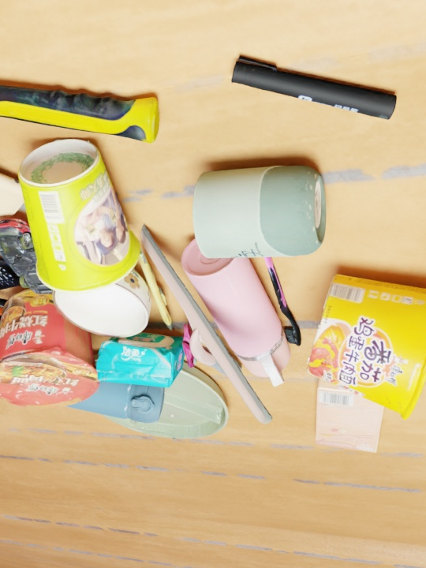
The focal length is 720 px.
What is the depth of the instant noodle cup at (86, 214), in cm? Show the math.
Edges: (63, 139), (92, 289)
Physical span across the line of sight ~ 15.0 cm
Span in pixels = sqrt((92 - 63)**2 + (289 - 139)**2) = 153 px
Depth = focal length * physical span / span in pixels = 720 * 15.0 / 153 = 70.6 cm
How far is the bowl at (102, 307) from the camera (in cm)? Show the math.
Edges: (54, 302), (151, 302)
Physical span across the line of sight ~ 11.2 cm
Span in pixels = 151 - 54 = 97 px
Depth = focal length * physical span / span in pixels = 720 * 11.2 / 97 = 83.1 cm
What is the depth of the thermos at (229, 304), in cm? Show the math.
Edges: (195, 240), (281, 384)
Physical span across the line of sight ~ 18.5 cm
Span in pixels = sqrt((281 - 195)**2 + (384 - 240)**2) = 168 px
Depth = focal length * physical span / span in pixels = 720 * 18.5 / 168 = 79.3 cm
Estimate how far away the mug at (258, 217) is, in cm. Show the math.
Edges: (192, 212), (325, 212)
Physical span across the line of sight ~ 12.4 cm
Span in pixels = 325 - 192 = 133 px
Depth = focal length * physical span / span in pixels = 720 * 12.4 / 133 = 67.1 cm
